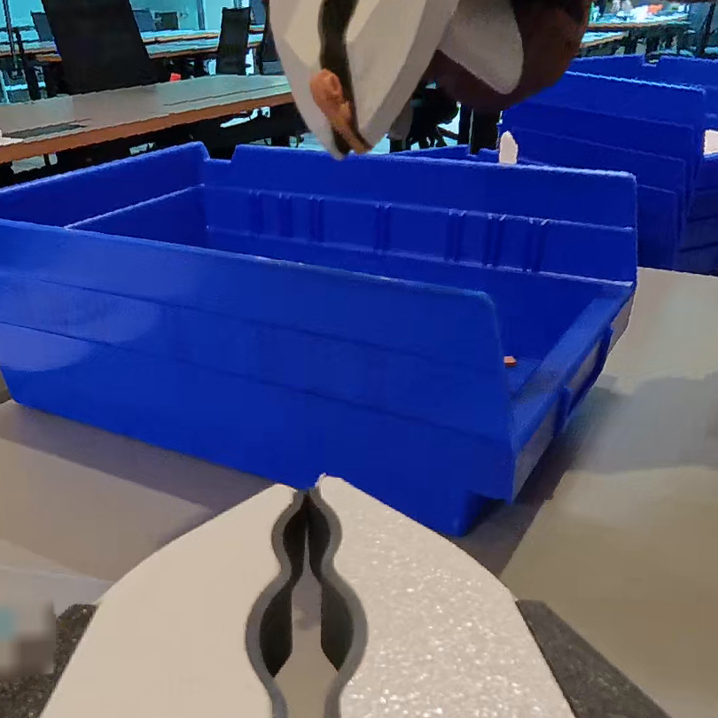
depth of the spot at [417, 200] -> 456mm
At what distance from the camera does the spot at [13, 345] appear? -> 366mm
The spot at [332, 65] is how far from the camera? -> 214mm
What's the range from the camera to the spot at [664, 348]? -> 470mm
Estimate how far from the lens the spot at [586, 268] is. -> 422mm
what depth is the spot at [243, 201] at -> 507mm
